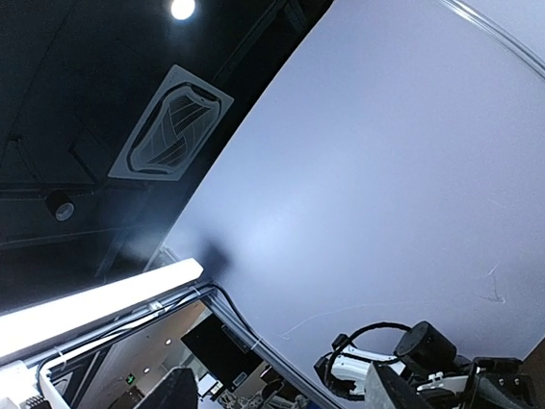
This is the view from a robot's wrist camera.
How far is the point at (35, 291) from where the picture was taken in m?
Depth: 2.22m.
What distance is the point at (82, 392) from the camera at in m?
It's 3.45m away.
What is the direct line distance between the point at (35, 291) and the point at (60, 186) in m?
1.07m or so.
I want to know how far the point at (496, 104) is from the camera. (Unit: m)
It's roughly 0.63m from the lens.
